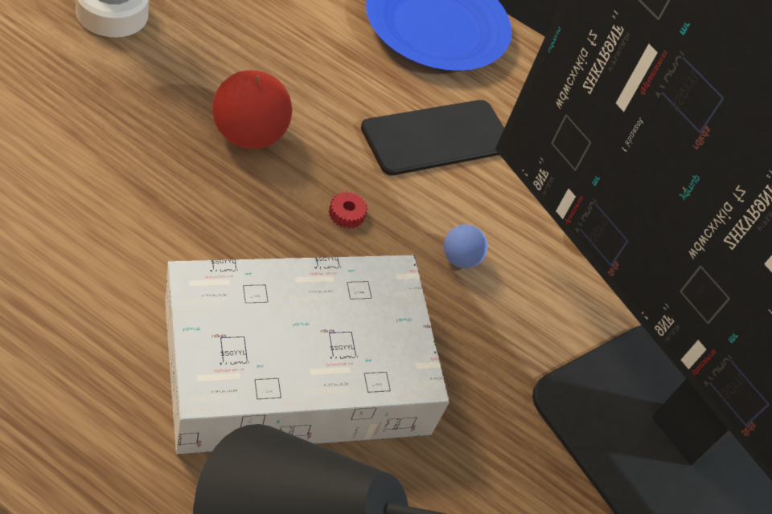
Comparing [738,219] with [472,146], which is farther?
[472,146]

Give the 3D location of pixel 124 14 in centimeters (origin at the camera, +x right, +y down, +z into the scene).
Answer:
(-27.2, -25.3, 108.4)

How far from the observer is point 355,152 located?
1.08 m

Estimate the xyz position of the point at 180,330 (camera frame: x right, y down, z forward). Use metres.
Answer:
(-0.167, 0.060, 0.847)

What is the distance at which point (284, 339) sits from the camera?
86.2 centimetres

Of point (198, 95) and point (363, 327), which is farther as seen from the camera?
point (198, 95)

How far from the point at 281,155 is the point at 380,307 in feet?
0.79

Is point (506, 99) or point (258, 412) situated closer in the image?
point (258, 412)

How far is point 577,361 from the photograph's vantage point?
0.98m

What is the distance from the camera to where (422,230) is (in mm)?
1043

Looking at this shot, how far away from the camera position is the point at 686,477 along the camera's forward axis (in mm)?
929

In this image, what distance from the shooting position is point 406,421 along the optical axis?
0.88 metres

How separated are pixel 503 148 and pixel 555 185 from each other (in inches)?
2.83

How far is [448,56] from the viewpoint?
1.19 metres

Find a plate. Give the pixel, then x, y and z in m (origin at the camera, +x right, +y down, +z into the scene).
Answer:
(443,30), at (0.067, -0.265, 1.220)

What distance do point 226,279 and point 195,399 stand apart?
0.386 feet

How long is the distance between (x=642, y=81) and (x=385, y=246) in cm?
31.8

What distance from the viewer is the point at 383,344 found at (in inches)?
34.64

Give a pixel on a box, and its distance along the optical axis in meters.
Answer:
(301, 349), 0.860 meters
